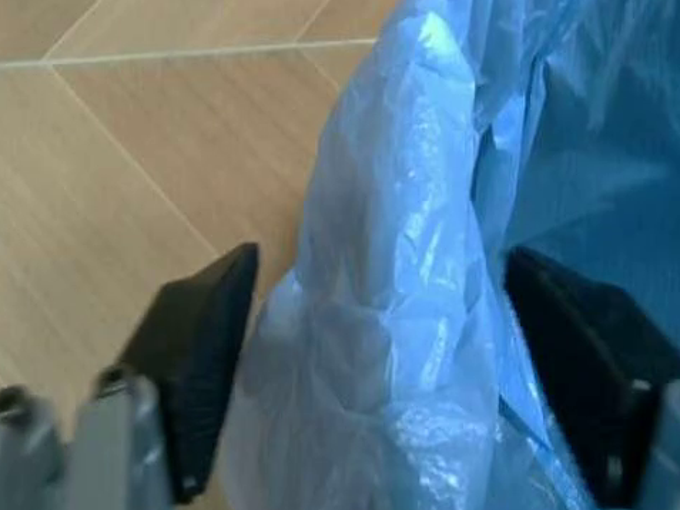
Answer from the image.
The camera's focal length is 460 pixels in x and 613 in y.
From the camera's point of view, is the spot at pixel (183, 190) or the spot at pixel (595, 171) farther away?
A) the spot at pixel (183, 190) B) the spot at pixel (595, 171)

A

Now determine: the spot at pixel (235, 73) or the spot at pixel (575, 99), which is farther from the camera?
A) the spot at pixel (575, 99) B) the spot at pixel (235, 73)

B

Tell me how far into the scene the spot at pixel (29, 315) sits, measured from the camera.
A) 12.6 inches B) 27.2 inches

A

